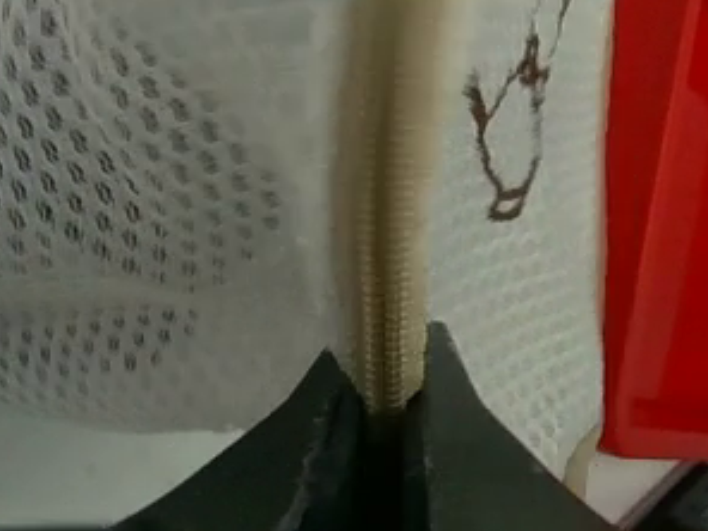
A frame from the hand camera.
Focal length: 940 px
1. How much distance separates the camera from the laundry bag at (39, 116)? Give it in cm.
About 14.6cm.
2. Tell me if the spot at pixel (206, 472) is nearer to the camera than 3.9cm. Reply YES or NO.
NO
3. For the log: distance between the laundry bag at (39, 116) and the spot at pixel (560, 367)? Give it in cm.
~10.6cm
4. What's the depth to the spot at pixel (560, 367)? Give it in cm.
Estimated at 18.5cm.
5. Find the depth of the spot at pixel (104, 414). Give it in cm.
Maybe 18.7cm.
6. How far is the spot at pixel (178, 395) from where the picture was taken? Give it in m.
Depth: 0.173m.
